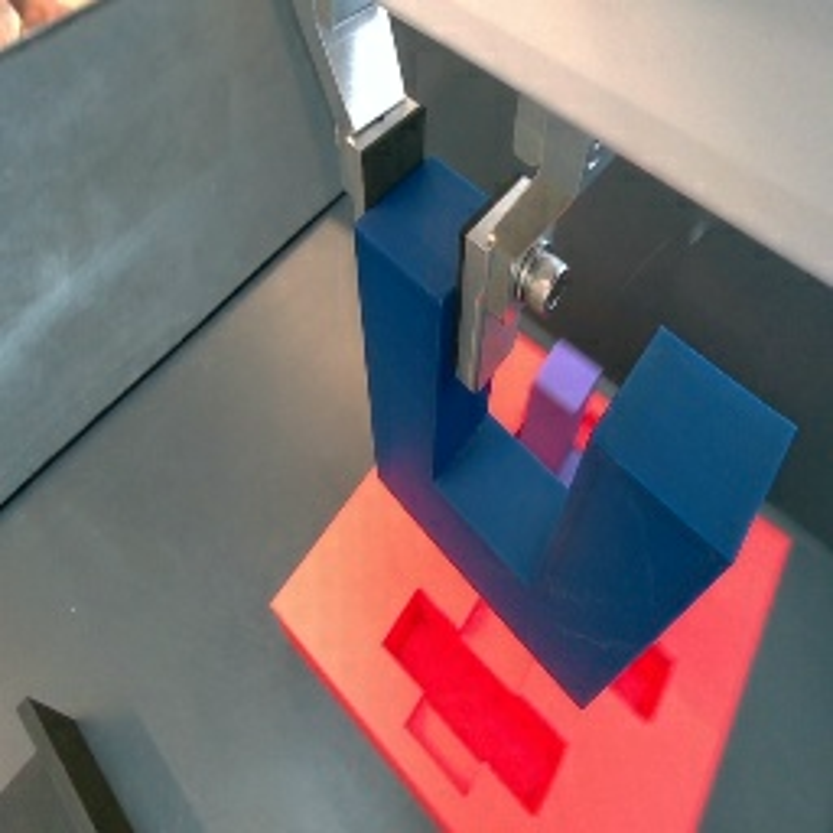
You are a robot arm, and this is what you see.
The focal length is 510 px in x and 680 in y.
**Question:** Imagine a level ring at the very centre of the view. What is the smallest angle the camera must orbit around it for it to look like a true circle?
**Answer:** Approximately 34°.

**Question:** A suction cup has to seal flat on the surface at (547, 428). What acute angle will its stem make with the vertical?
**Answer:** Approximately 90°.

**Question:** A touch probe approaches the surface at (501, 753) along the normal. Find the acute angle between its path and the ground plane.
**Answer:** Approximately 88°.

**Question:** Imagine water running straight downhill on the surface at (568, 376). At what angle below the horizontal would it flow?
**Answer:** Approximately 1°.

